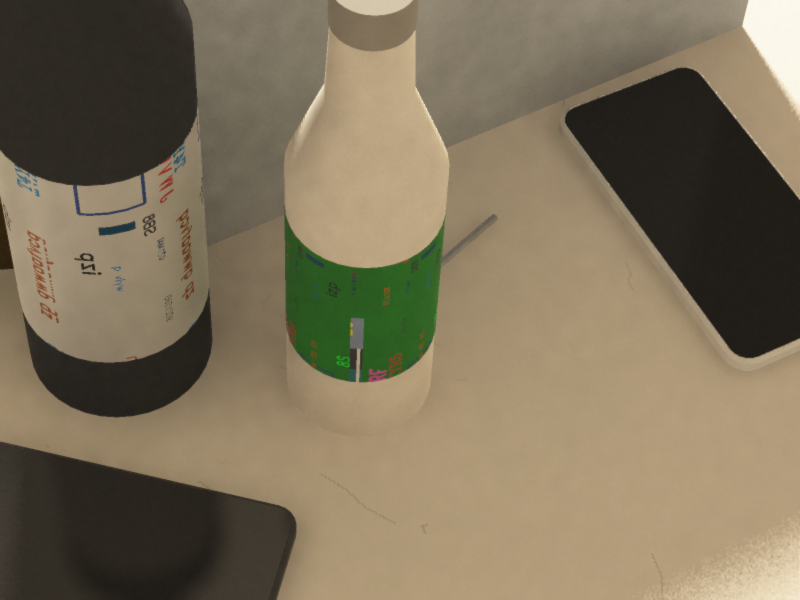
**Question:** How far back from the lens is the spot at (590, 135) (mm)?
**Answer:** 940 millimeters.

**Question:** Between the spot at (473, 39) and the bottle near (364, 228), which is nearer the lens?
**Answer:** The bottle near (364, 228).

**Question:** Give me the depth of the spot at (201, 23). Use mm.
**Answer:** 795 millimeters.

**Question:** Camera distance of the spot at (341, 78) (mm)?
**Answer:** 703 millimeters.

**Question:** Of the two, the spot at (105, 204) and the spot at (215, 271), which is closest to the camera?
**Answer:** The spot at (105, 204).

**Question:** Report the depth value at the spot at (130, 247). Use mm.
**Answer:** 764 millimeters.

**Question:** how far the spot at (201, 23) from the bottle near (364, 228)
Use mm.
**Answer:** 116 millimeters.

**Question:** How far is the spot at (130, 247) to the spot at (105, 204) (mm)?
**Answer:** 28 millimeters.

